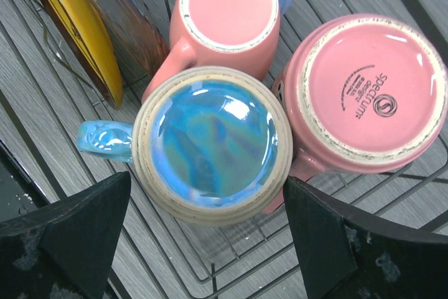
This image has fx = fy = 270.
approach-axis distance from the gripper tips to the salmon mug @ (359, 88) = 34mm
L/R offset from the gripper to the dish rack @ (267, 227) = 61mm to the right
tool tip to the speckled pink mug @ (224, 30) = 86mm
the salmon mug @ (359, 88) left/right of gripper = right
